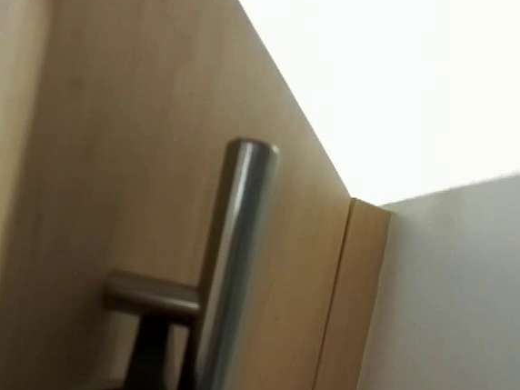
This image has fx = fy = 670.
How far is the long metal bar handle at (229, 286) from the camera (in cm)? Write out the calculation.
Actual size: about 1.1 cm
Edges: (200, 280), (248, 290)
Size in the image = sqrt((248 - 200)^2 + (290 - 280)^2) = 49 px
Depth = focal length * actual size / size in the image = 670 * 1.1 / 49 = 15.0 cm
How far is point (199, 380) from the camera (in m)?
0.144
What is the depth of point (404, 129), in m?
0.558
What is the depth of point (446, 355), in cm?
49.1
